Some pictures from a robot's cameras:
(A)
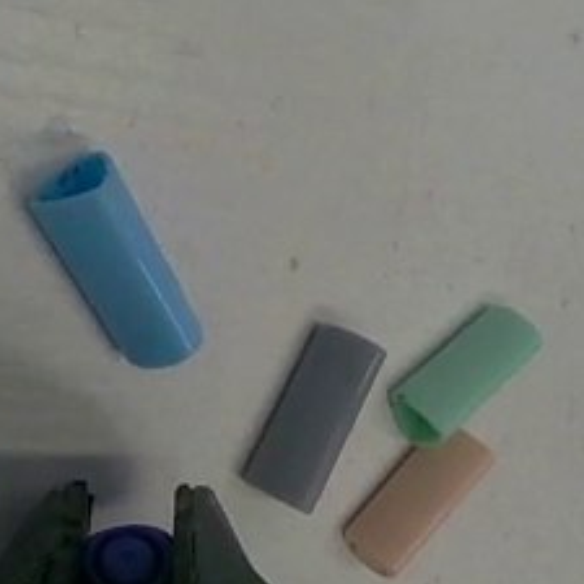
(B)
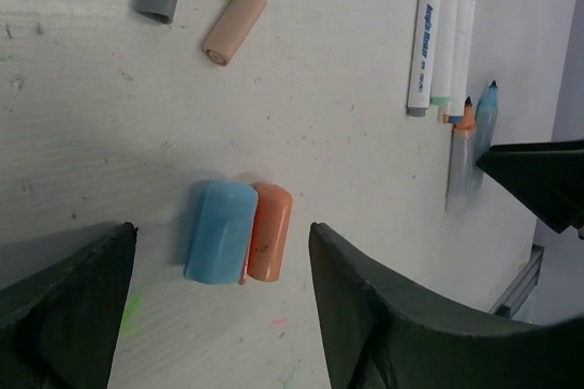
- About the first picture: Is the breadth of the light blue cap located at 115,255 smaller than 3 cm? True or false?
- True
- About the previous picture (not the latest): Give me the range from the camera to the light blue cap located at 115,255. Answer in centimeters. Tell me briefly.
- The camera is 13.5 cm from the light blue cap located at 115,255.
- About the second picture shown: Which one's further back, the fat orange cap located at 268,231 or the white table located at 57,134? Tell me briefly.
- The fat orange cap is deeper.
